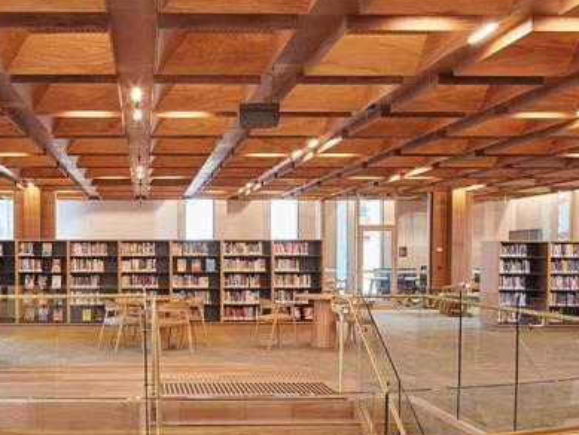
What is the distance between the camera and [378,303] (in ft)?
24.5

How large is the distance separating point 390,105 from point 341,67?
2037 mm

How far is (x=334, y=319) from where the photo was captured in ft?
34.1

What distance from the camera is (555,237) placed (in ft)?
69.3

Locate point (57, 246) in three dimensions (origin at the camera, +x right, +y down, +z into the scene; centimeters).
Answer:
(-450, 55, 1361)

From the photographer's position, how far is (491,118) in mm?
8732

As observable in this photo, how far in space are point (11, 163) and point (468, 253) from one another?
34.5 ft

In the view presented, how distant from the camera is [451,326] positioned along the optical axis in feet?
23.5

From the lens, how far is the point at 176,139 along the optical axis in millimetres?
9440

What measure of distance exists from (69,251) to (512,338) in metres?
9.46

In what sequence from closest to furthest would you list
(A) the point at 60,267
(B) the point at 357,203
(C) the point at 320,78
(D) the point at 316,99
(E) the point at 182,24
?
(E) the point at 182,24 < (C) the point at 320,78 < (D) the point at 316,99 < (A) the point at 60,267 < (B) the point at 357,203

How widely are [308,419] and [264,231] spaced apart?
46.5ft

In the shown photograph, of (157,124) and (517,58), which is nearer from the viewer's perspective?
(517,58)

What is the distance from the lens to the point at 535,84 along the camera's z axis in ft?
23.8

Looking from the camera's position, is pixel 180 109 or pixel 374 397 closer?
pixel 374 397

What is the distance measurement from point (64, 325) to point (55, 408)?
4.31 meters

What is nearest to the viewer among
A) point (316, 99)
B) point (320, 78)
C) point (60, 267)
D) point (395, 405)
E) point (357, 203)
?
point (395, 405)

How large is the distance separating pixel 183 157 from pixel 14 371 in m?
4.65

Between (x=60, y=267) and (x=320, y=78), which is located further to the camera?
(x=60, y=267)

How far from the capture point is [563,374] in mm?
6504

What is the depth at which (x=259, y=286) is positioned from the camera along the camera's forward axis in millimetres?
14361

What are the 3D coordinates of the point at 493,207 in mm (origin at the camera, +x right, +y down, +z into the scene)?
(5611, -181, 22248)

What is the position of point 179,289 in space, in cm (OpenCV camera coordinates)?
(-216, 141, 1396)
